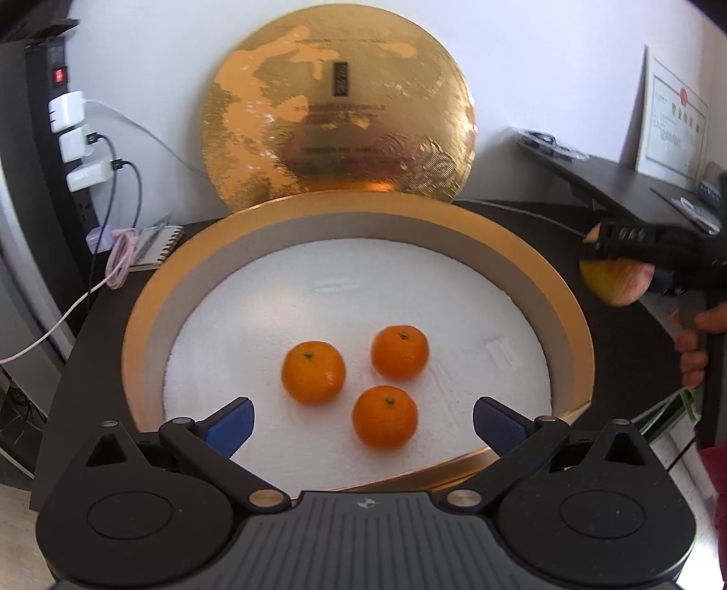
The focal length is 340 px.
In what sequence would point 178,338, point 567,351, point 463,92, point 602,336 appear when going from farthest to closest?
point 463,92
point 602,336
point 178,338
point 567,351

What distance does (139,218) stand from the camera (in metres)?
0.461

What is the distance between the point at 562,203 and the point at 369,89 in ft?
1.580

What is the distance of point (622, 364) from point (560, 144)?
15.88 inches

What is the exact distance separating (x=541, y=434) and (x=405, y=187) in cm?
39.3

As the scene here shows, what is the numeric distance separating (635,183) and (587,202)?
152 millimetres

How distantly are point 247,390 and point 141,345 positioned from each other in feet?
0.302

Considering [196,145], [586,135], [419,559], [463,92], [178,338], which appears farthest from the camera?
[586,135]

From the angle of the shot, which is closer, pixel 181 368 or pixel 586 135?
pixel 181 368

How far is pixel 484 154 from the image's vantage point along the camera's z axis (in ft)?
1.701

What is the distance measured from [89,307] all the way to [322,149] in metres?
0.375

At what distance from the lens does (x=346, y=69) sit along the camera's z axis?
1.090 ft

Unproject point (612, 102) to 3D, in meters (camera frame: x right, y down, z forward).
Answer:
(0.504, -0.449, 0.449)

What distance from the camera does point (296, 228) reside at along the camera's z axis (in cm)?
37.1

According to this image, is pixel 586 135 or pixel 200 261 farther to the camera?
pixel 586 135

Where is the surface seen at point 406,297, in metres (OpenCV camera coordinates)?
(0.037, -0.020, 0.333)

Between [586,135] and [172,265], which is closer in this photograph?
[172,265]

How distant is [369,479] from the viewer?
0.204 metres

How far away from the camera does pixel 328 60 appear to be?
32.4 cm

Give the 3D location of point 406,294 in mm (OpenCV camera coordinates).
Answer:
(37, -24, 336)

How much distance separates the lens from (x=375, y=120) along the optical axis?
0.370 meters

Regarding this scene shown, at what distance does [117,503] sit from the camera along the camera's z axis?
4.6cm

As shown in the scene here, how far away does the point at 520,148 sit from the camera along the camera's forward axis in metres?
0.515
